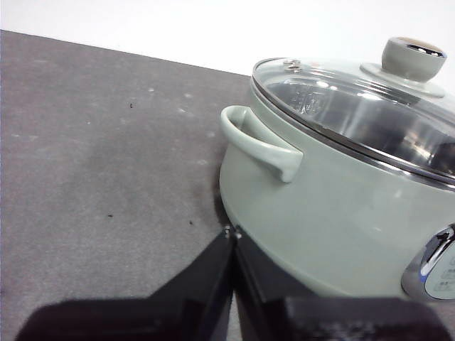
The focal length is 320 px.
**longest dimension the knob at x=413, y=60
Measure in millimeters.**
44 millimeters

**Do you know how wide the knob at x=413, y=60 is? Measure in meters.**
0.031 meters

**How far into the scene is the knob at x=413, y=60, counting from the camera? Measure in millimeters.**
249 millimeters

